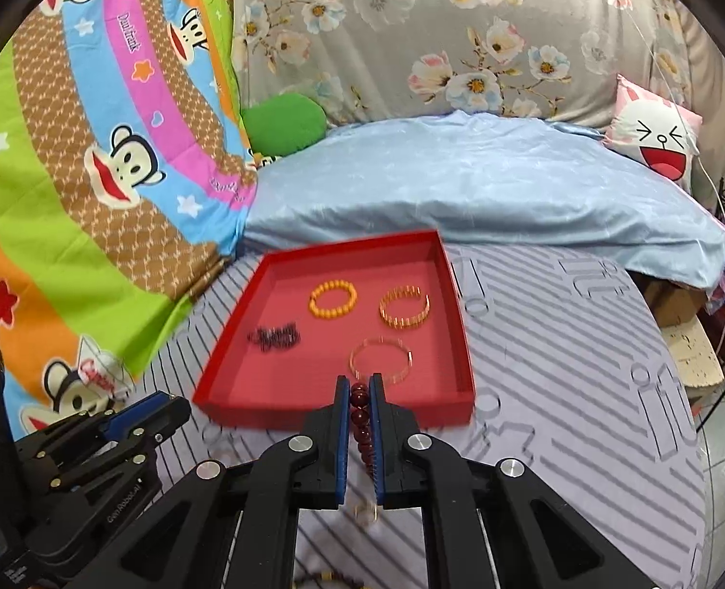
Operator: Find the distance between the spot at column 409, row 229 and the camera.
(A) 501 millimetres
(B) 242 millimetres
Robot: (A)
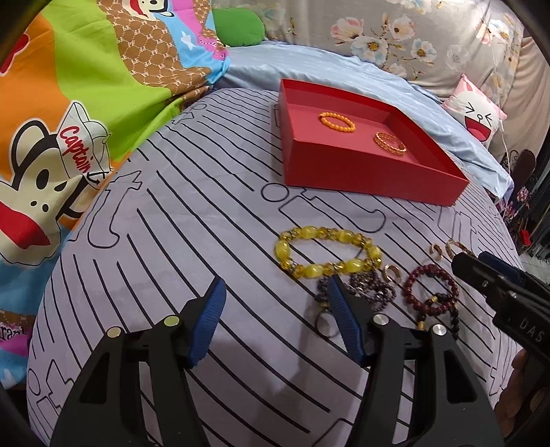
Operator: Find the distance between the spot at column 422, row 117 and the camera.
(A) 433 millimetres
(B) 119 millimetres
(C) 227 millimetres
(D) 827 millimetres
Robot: (A)
